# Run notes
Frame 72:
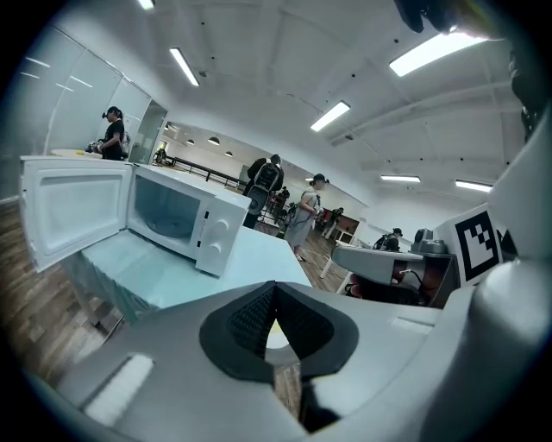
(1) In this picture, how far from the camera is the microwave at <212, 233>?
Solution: 0.34m
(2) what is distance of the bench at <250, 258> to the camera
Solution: 0.59m
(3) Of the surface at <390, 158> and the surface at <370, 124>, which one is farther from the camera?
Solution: the surface at <390, 158>
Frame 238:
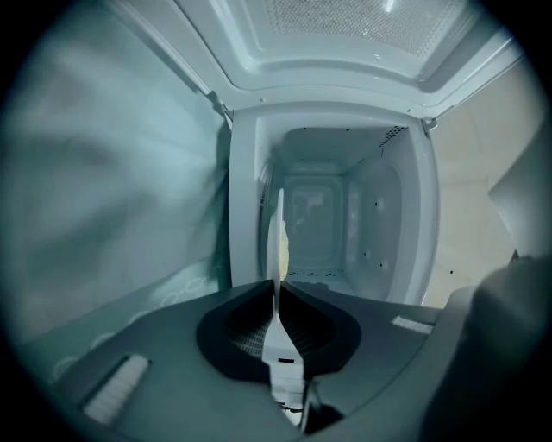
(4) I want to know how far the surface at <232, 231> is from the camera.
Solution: 0.12m
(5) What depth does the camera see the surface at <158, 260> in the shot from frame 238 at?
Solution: 0.07m
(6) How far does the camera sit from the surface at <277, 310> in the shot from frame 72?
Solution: 0.10m
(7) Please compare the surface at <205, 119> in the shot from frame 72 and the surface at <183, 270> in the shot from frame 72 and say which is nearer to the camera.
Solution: the surface at <183, 270> in the shot from frame 72
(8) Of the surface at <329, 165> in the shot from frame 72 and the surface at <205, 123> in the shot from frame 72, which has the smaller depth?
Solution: the surface at <205, 123> in the shot from frame 72
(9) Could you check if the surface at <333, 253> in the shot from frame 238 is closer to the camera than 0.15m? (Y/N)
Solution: N
